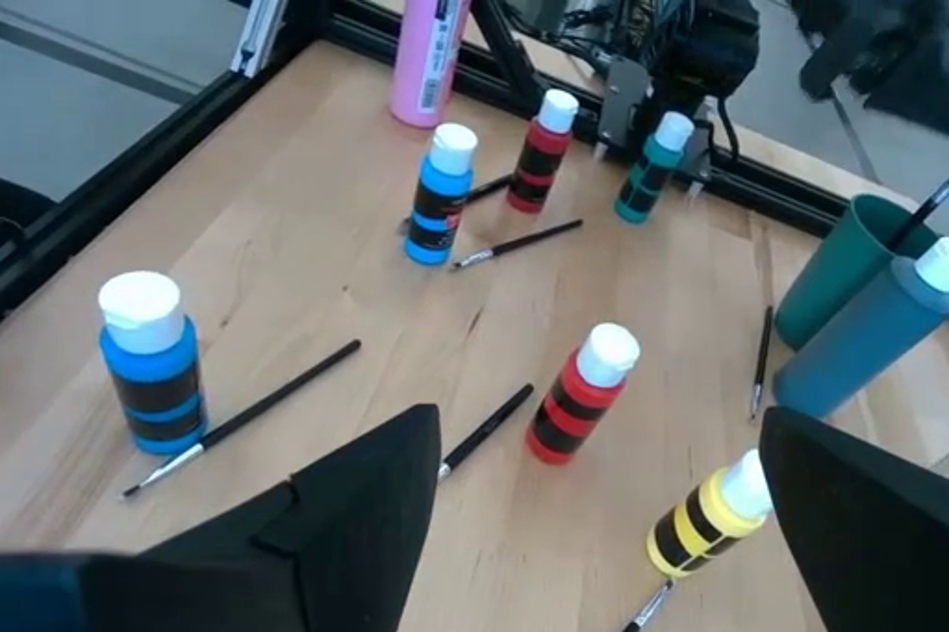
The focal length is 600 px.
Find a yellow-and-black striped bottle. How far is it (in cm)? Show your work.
Position in the image: (725, 508)
Endpoints: (693, 489), (731, 546)
Apparent span = sqrt((731 - 693)**2 + (546 - 489)**2) = 69 px
Physical span ~ 3.3 cm
Depth = focal length * physical span / apparent span = 600 * 3.3 / 69 = 28.7 cm
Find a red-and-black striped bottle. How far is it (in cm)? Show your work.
Position in the image: (588, 382)
Endpoints: (558, 377), (606, 409)
Apparent span = sqrt((606 - 558)**2 + (409 - 377)**2) = 58 px
Physical span ~ 3.1 cm
Depth = focal length * physical span / apparent span = 600 * 3.1 / 58 = 32.1 cm
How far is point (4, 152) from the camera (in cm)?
139.1
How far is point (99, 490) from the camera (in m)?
0.275
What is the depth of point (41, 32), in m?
1.695
